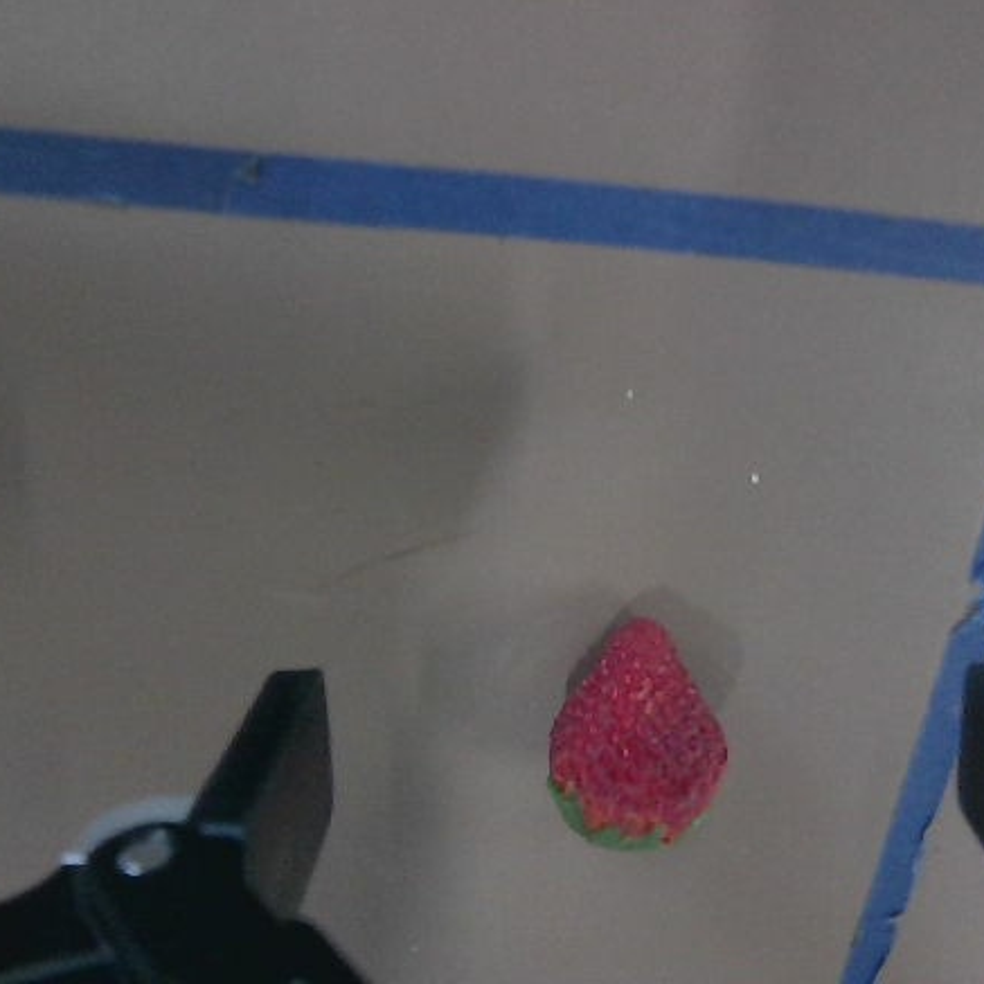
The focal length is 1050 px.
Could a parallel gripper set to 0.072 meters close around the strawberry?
yes
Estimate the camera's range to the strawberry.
approximately 0.178 meters
